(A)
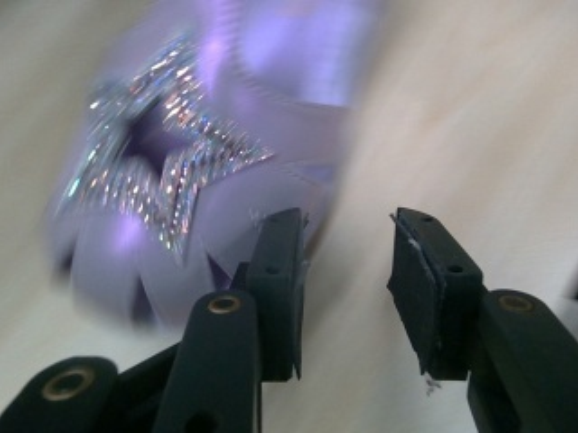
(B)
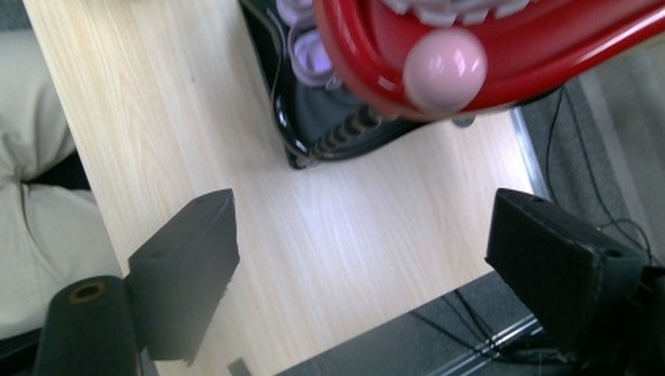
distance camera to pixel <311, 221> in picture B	46.1cm
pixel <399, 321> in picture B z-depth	128.9cm
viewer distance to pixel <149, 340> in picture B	6.6cm
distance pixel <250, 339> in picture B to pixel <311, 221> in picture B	17.0cm
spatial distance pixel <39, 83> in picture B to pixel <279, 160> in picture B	35.7cm
